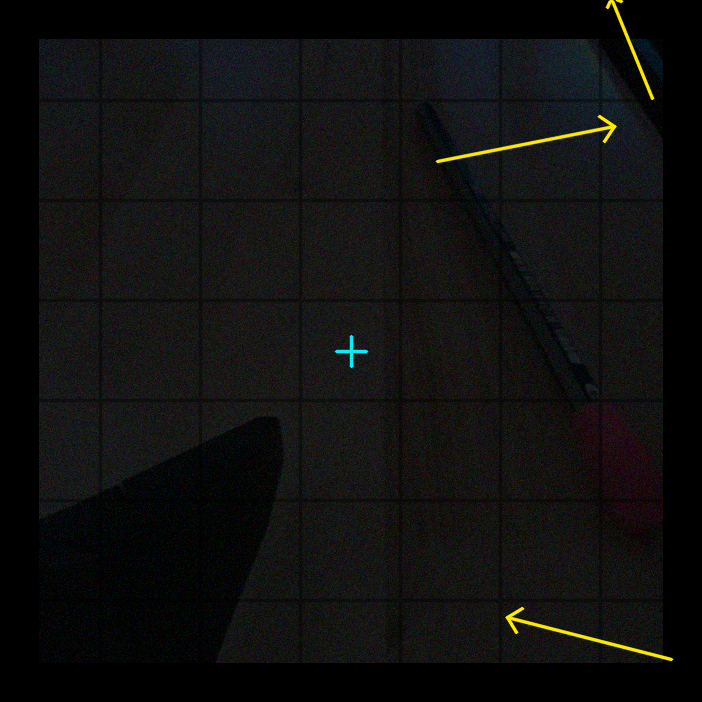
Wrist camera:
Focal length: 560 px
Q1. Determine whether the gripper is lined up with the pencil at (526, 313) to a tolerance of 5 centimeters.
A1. Yes

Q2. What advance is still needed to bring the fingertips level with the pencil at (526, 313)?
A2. 3.7 centimeters

